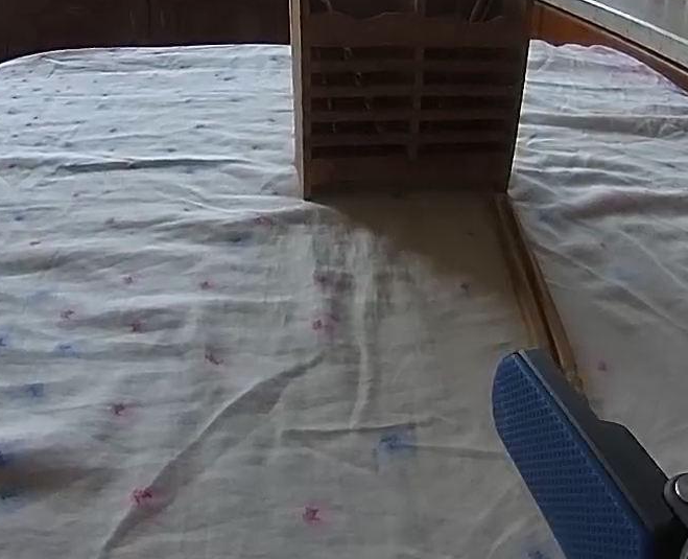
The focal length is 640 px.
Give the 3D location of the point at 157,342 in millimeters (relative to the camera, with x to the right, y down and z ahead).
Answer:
(-81, 29, 274)

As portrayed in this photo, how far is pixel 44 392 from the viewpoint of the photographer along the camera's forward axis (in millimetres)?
240

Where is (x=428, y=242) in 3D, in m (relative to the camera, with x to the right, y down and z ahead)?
(0.048, -0.020, 0.360)

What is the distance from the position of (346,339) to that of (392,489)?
84 mm

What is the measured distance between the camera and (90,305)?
0.29 m

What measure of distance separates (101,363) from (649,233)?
32.6cm

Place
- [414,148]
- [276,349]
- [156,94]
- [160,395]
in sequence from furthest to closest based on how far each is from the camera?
[156,94]
[414,148]
[276,349]
[160,395]

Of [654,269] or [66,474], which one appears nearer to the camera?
[66,474]

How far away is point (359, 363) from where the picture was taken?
27.4cm

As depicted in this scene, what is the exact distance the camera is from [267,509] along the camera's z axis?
0.685ft

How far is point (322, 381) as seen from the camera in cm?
26.3

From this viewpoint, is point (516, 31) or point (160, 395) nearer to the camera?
point (160, 395)

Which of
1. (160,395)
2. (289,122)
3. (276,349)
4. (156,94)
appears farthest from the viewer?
(156,94)

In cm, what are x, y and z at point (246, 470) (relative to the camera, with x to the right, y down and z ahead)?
(-3.2, 6.9, 22.1)

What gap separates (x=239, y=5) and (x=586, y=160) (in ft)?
3.56

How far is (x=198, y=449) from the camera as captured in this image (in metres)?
0.23

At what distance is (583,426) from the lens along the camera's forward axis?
0.09m

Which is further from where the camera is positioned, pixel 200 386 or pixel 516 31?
pixel 516 31

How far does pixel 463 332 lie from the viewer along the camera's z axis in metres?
0.29

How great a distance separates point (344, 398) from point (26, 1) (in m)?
1.37

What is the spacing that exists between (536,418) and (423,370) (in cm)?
17.5

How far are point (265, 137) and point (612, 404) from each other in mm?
326

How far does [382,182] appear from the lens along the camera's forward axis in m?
0.40
